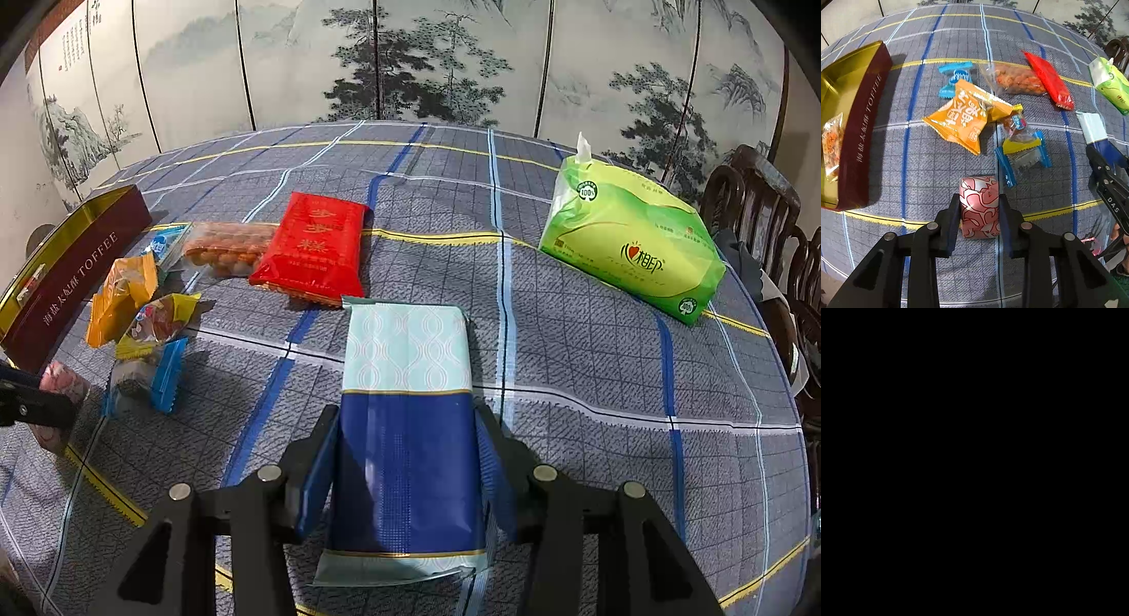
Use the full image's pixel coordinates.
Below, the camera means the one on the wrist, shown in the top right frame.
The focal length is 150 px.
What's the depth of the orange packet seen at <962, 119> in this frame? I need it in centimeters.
The distance between the lens and the orange packet seen at <962, 119> is 13.5 centimeters.

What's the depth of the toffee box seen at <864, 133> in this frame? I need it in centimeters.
The distance between the lens and the toffee box seen at <864, 133> is 13.2 centimeters.

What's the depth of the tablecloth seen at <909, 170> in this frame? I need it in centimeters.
The distance between the lens and the tablecloth seen at <909, 170> is 14.3 centimeters.

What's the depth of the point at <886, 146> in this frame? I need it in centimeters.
The distance between the lens and the point at <886, 146> is 14.7 centimeters.

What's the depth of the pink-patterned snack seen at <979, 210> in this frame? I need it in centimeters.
The distance between the lens and the pink-patterned snack seen at <979, 210> is 10.4 centimeters.

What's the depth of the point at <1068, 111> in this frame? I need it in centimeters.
The distance between the lens and the point at <1068, 111> is 18.2 centimeters.

